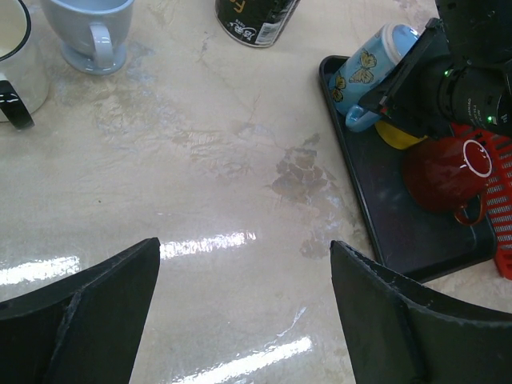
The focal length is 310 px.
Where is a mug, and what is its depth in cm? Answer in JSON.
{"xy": [446, 171], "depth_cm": 42.4}
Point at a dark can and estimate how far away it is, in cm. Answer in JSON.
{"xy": [257, 23], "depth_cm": 39.9}
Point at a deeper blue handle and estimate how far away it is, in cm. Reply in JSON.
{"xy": [360, 119], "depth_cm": 40.7}
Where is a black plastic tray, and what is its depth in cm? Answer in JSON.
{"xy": [424, 246], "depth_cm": 44.5}
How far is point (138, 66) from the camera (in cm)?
36.2
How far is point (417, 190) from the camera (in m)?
0.458
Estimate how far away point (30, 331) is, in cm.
6.3
